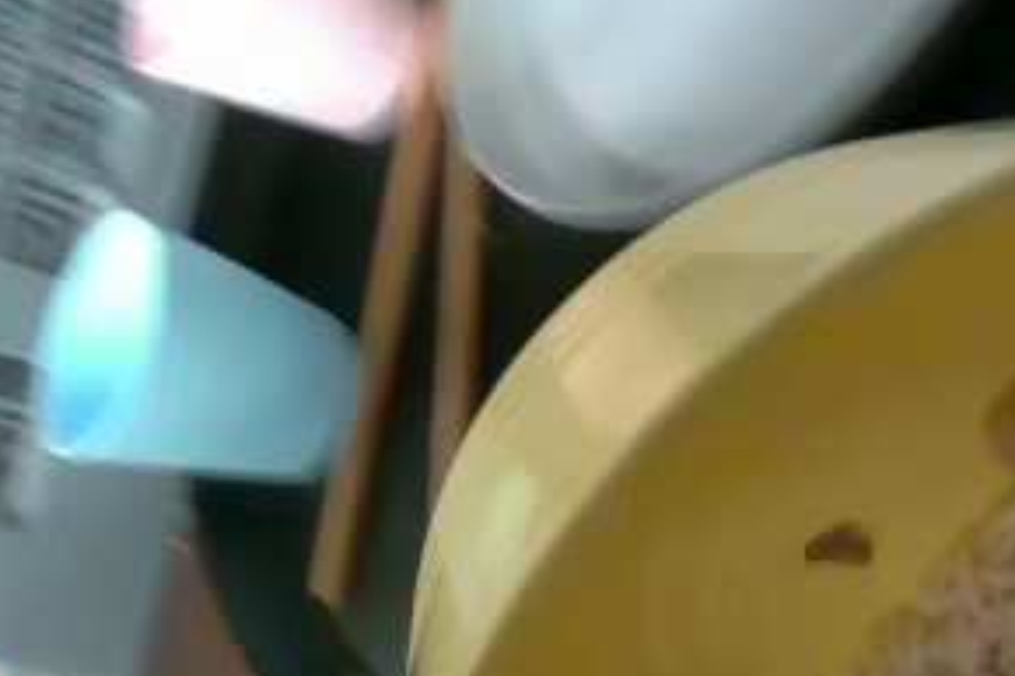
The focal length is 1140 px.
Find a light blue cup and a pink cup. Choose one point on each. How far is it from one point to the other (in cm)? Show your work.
Light blue cup: pixel (197, 369), depth ≈ 33.0 cm
Pink cup: pixel (267, 12), depth ≈ 35.5 cm
Gap in the image plane ≈ 11.2 cm
Depth gap = 35.5 − 33.0 = 2.5 cm
Straight-line distance = √(gap in the image plane² + depth gap²) = √(11.2² + 2.5²) = 11.5 cm
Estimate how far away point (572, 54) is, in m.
0.340
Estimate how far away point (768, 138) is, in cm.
26.9
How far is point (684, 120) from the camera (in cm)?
29.5
